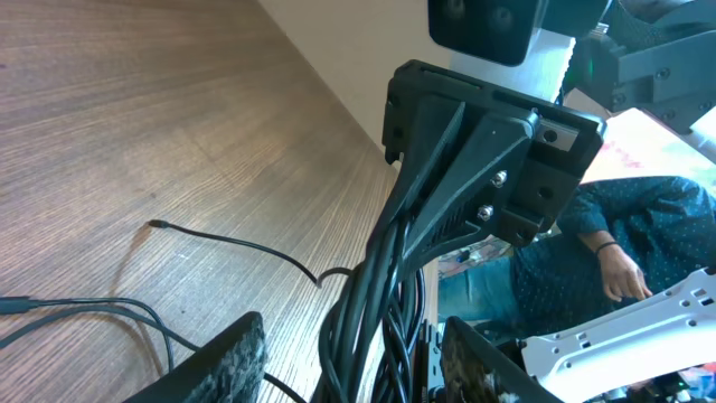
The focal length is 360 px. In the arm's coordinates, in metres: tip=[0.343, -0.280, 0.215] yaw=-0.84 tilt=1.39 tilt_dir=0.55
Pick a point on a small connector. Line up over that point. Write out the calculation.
Small connector: pixel (20, 303)
Going straight down, the gripper lands at: (321, 347)
Offset right in the image ≈ -0.071 m
Offset up in the image ≈ 0.077 m
Image right, in the arm's axes = (cos(yaw), sin(yaw)) = (cos(-0.84), sin(-0.84)) = (0.667, -0.745)
Image up, in the arm's axes = (-sin(yaw), cos(yaw)) = (0.745, 0.667)
Move = offset right · image right + offset up · image up = -0.071 · (0.667, -0.745) + 0.077 · (0.745, 0.667) = (0.010, 0.104) m
Goal = tip + move = (0.343, -0.280) + (0.010, 0.104) = (0.353, -0.176) m
Length of the move = √(0.010² + 0.104²) = 0.104 m
Lined up to begin with (within 0.02 m)? 0.104 ≥ 0.02, so no
